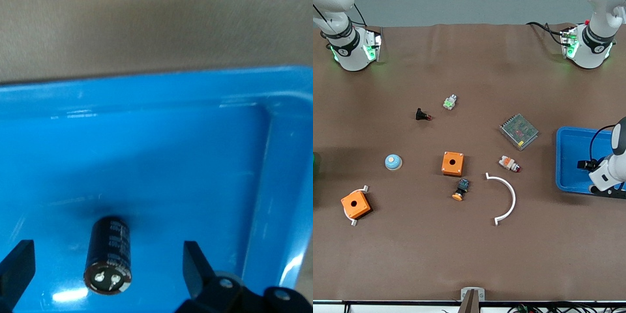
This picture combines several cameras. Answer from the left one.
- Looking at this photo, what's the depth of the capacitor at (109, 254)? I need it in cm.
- about 15.2 centimetres
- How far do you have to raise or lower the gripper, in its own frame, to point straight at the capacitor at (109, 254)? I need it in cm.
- up: 0.6 centimetres
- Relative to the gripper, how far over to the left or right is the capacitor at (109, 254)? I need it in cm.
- right: 0.1 centimetres
